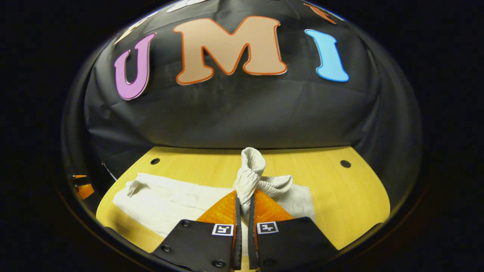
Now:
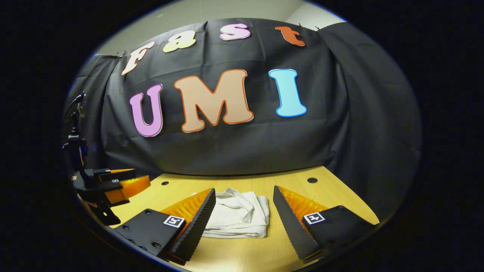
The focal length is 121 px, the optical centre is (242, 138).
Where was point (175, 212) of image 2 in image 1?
on the gripper
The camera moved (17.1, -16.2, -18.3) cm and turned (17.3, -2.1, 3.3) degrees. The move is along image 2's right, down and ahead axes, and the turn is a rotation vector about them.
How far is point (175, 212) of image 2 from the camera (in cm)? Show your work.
In image 1: it moves with the camera, so can't triangulate
Estimated depth ≈ 7.7 cm
